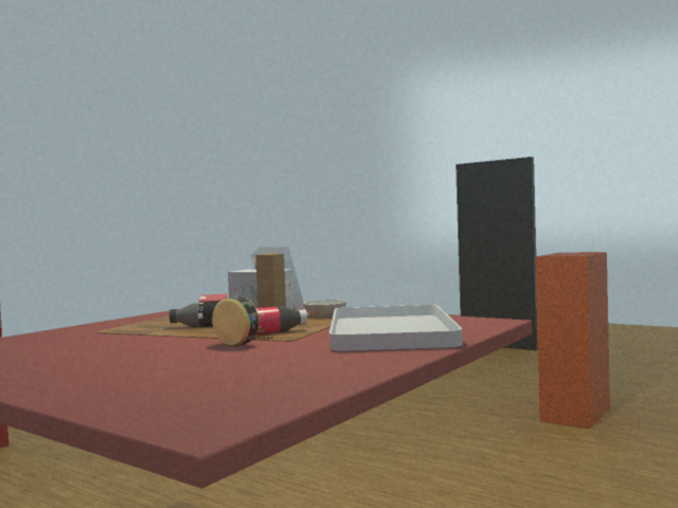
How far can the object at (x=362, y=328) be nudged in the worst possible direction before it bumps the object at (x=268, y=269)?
10.2 centimeters
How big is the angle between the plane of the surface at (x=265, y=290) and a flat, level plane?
90 deg
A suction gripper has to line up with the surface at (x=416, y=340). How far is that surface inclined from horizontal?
90 deg
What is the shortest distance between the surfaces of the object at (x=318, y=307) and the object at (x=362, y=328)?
2.9 centimeters
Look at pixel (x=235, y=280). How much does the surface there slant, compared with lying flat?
90 deg
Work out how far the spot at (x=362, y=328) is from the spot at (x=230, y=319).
26.2 centimeters
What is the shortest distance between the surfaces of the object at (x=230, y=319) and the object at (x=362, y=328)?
12.4 centimeters
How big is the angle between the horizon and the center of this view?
2 deg
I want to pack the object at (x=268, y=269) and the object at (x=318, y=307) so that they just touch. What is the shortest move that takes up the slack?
7.2 centimeters
